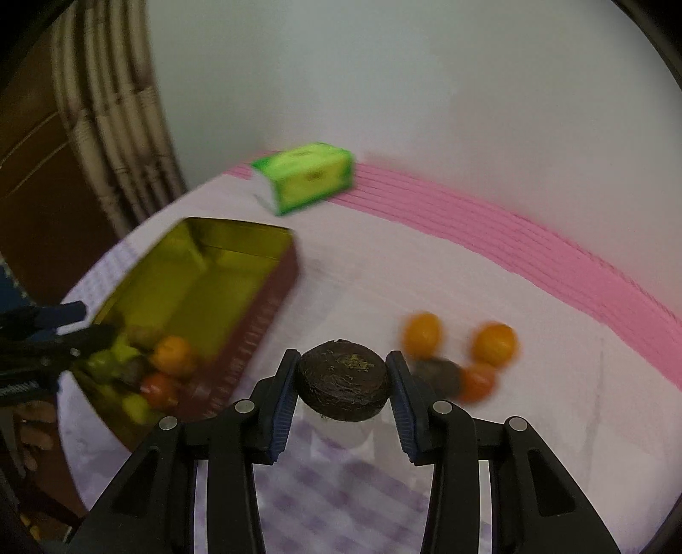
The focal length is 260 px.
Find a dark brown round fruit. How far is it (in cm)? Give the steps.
Position in the image: (342, 379)
Opposite edges: (298, 365), (389, 396)
Span in pixels = sqrt((389 - 298)^2 + (396 - 365)^2) = 96 px
Actual span: about 3.9 cm
Depth = focal length * actual span / span in pixels = 260 * 3.9 / 96 = 10.6 cm
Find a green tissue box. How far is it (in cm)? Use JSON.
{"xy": [290, 180], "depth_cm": 31.5}
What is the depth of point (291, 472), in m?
0.143
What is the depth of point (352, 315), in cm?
23.0
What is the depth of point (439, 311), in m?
0.228
